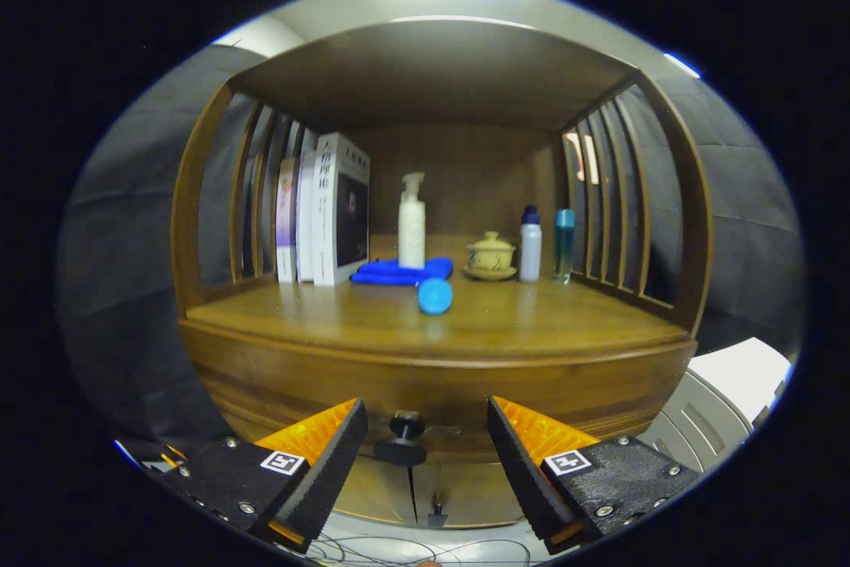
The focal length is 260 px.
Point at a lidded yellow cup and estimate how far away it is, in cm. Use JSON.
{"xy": [490, 256], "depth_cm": 37.7}
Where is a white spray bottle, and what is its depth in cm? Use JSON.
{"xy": [412, 224], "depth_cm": 39.1}
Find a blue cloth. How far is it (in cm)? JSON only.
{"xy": [400, 271], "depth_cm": 36.9}
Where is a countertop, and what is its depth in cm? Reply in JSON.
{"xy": [467, 319], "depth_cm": 22.6}
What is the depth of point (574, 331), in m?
0.187
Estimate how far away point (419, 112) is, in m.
0.376
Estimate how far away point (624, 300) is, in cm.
26.5
